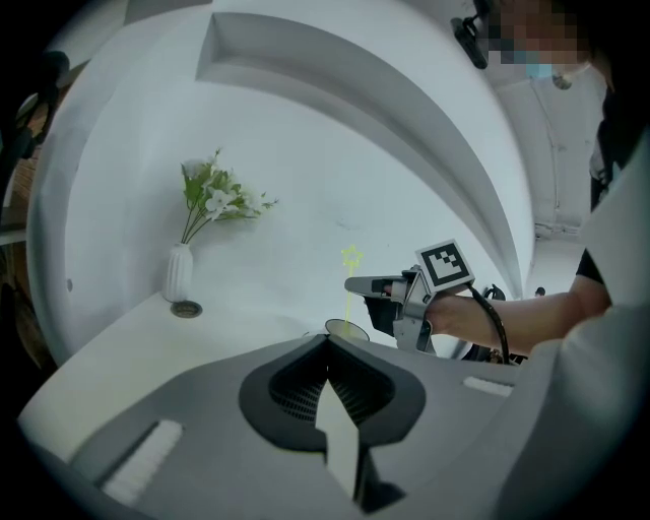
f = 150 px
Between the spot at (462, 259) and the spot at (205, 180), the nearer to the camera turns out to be the spot at (462, 259).
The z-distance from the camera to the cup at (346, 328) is 25.2 cm.
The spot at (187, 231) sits 24.1 cm from the camera.
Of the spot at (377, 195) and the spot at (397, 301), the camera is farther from the spot at (377, 195).
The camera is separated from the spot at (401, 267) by 51.2 cm.
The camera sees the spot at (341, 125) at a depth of 36.3 cm.
